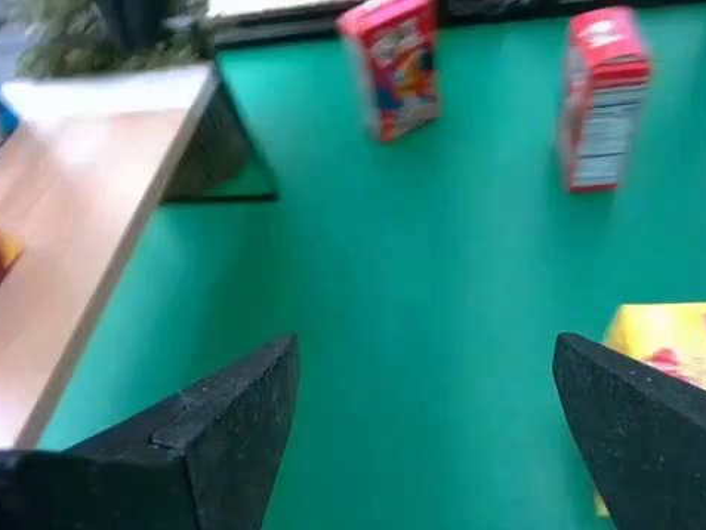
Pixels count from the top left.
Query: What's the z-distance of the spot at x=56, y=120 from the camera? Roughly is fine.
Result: It's roughly 36 centimetres from the lens.
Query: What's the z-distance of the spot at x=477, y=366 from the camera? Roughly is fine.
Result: It's roughly 34 centimetres from the lens.
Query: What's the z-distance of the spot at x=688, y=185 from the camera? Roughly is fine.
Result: It's roughly 39 centimetres from the lens.
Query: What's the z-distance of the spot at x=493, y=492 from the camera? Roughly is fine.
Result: It's roughly 29 centimetres from the lens.
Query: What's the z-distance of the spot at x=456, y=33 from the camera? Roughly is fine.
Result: It's roughly 59 centimetres from the lens.
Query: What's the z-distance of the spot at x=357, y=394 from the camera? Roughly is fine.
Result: It's roughly 35 centimetres from the lens.
